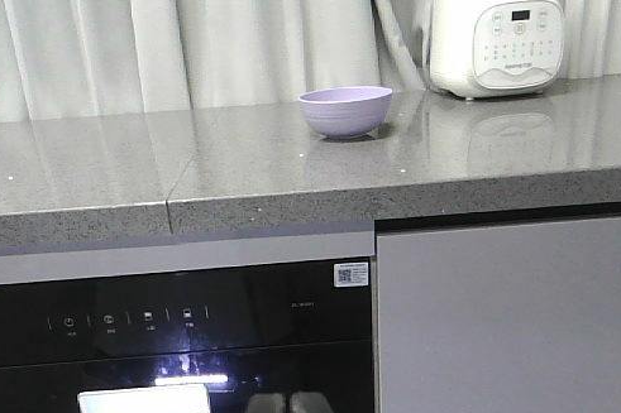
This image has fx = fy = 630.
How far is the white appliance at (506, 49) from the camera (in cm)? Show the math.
True size ≈ 22.5 cm
Edge pixels: (430, 49), (562, 49)
Apparent size = 562 − 430 = 132 px
Depth = focal length × true size ÷ apparent size = 630 × 22.5 ÷ 132 = 107.4 cm
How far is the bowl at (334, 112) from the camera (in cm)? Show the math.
True size ≈ 11.5 cm
Edge pixels: (304, 115), (387, 109)
Apparent size = √((387 − 304)² + (115 − 109)²) = 83 px
Depth = focal length × true size ÷ apparent size = 630 × 11.5 ÷ 83 = 87.3 cm
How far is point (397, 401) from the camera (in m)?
0.82
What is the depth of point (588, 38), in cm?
121.7
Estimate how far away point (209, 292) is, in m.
0.76
